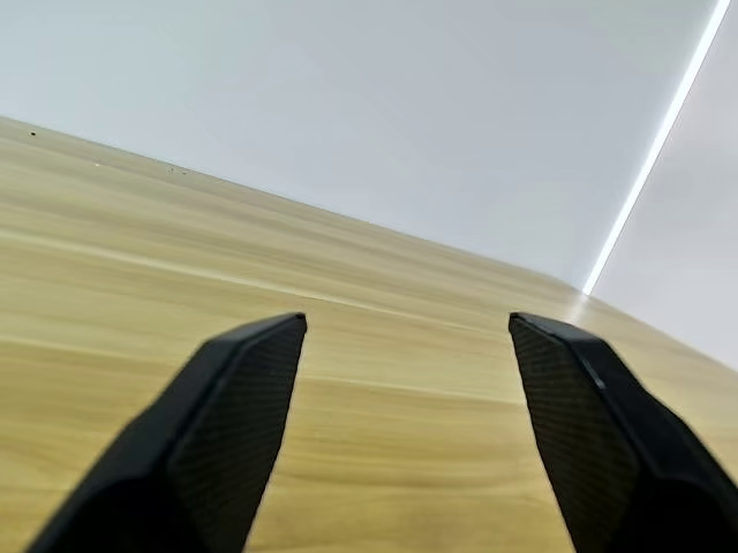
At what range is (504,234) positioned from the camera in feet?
2.276

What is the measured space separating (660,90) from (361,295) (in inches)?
27.83

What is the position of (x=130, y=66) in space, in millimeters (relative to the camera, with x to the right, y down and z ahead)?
(-320, -302, 458)

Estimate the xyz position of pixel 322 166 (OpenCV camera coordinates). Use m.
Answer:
(-0.083, -0.208, 0.564)

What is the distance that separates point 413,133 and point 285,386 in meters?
0.569

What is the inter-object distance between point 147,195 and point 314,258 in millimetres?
208

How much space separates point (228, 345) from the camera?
0.068 meters

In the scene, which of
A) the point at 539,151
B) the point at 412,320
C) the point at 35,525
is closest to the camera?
the point at 35,525

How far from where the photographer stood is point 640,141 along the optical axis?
65.6cm

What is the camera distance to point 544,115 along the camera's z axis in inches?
23.78

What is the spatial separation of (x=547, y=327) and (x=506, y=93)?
62.6cm

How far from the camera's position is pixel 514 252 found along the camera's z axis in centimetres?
71.8

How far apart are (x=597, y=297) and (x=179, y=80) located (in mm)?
812

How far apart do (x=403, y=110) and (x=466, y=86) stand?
4.28 inches

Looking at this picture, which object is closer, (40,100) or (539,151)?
(40,100)

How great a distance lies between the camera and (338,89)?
1.712ft

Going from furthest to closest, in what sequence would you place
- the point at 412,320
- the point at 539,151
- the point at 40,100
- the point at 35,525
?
1. the point at 539,151
2. the point at 40,100
3. the point at 412,320
4. the point at 35,525

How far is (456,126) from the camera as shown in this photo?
1.900 feet

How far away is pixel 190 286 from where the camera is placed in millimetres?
244

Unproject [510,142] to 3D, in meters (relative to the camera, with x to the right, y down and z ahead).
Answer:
(0.237, -0.268, 0.612)

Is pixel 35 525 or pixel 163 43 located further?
pixel 163 43

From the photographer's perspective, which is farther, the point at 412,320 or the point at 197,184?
the point at 197,184

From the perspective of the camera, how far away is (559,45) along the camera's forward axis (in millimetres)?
558
